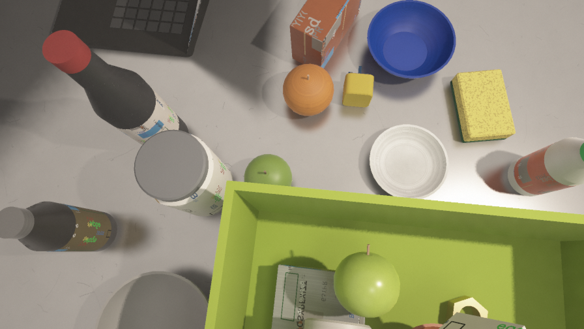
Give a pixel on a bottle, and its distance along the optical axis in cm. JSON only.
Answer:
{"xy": [112, 89], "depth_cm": 34.5}

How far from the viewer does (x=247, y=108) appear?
0.52m

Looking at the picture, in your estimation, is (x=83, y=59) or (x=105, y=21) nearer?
(x=83, y=59)

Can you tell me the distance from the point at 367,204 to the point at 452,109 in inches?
10.49

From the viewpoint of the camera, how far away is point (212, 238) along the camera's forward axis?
0.48m

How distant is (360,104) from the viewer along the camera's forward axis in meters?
0.51

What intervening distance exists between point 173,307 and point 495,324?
358 mm

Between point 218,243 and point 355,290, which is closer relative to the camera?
point 218,243

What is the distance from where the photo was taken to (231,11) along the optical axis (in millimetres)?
561

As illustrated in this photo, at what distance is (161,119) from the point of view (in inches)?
16.73

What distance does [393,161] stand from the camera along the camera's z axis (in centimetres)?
49.1

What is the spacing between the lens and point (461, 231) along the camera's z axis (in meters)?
0.47

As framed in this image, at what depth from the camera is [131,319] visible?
0.45m

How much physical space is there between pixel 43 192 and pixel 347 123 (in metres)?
0.43

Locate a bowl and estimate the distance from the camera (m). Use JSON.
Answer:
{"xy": [408, 162], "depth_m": 0.489}

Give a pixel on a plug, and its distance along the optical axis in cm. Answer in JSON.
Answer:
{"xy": [358, 89], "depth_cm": 47.5}

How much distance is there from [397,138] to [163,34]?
0.37 m

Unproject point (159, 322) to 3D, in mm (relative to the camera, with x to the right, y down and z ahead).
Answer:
(-166, 197, 455)

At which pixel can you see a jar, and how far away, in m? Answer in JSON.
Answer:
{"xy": [182, 173], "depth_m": 0.361}

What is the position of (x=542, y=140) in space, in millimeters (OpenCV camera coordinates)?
(339, -33, 493)
